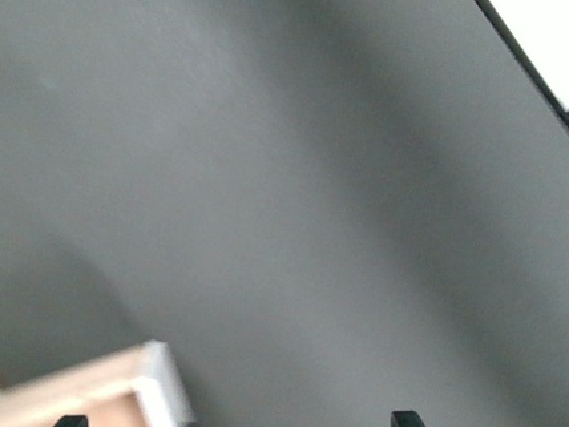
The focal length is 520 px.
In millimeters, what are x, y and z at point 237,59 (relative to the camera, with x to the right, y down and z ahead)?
(-43, -138, 474)

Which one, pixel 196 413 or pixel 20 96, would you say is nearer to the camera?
pixel 20 96

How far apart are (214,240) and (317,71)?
18.1 centimetres

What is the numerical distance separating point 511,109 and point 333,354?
0.949ft

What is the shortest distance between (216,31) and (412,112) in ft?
0.638

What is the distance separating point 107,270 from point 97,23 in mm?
221

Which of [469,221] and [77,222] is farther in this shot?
[469,221]

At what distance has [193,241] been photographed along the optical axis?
0.480 meters

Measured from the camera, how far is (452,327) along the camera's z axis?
1.664ft

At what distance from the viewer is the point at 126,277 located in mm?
477

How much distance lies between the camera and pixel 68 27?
0.460 m

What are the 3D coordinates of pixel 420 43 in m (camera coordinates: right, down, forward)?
(0.125, -0.156, 0.487)

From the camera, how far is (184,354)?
1.595 ft

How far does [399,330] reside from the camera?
50.3 centimetres

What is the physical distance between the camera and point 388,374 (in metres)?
0.505

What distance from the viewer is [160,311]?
48.2 centimetres

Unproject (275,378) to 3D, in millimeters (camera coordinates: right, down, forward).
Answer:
(-9, 162, 495)

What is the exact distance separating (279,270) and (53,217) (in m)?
0.214

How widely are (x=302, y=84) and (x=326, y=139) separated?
54 mm

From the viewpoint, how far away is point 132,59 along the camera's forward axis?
1.529 feet
